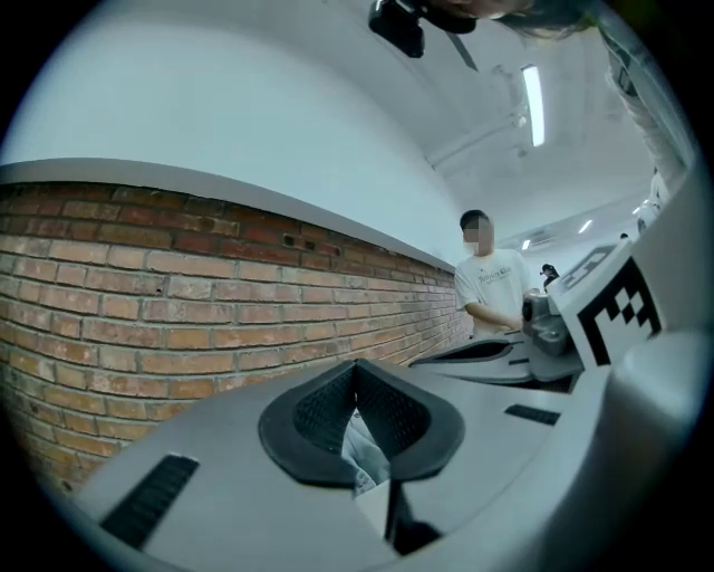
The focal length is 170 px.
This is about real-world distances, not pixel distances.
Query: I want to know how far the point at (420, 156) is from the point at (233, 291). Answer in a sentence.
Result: The distance is about 1.998 m.
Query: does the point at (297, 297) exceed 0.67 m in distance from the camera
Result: No
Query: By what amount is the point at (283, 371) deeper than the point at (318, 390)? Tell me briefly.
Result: Just about 0.338 m.
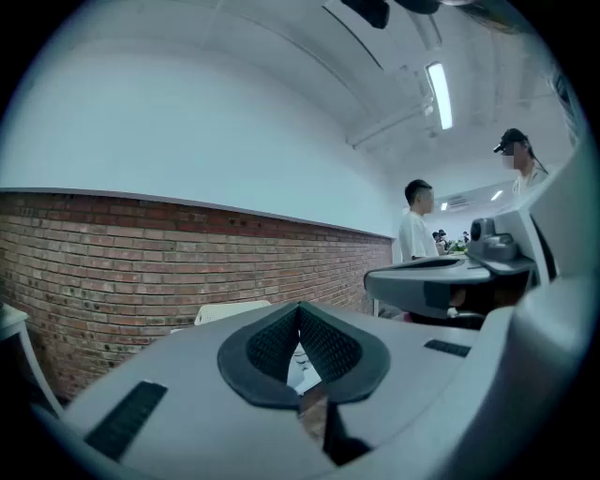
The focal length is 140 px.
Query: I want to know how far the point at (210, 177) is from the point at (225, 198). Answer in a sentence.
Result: The distance is about 0.141 m.
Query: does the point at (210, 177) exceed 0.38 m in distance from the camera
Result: Yes
